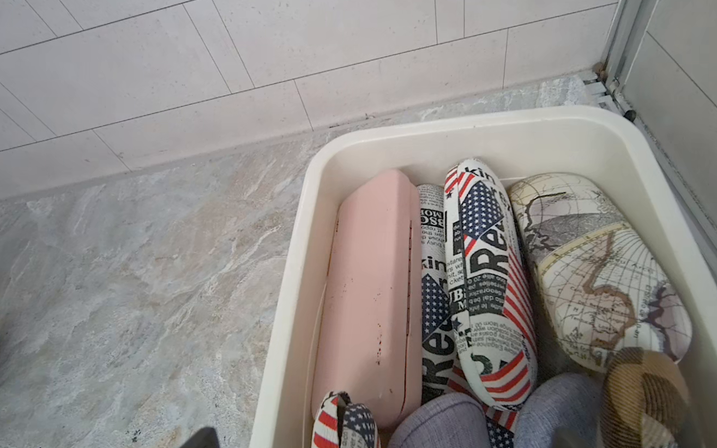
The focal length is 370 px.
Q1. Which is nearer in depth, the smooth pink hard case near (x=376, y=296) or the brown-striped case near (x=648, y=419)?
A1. the brown-striped case

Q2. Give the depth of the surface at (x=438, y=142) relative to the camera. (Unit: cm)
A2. 28.8 cm

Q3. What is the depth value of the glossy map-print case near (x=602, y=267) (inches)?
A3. 7.6 in

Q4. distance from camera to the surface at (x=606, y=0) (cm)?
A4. 47.2 cm

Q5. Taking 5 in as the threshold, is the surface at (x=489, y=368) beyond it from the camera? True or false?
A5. true

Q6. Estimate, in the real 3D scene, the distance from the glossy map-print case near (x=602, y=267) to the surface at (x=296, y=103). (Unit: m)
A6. 0.489 m

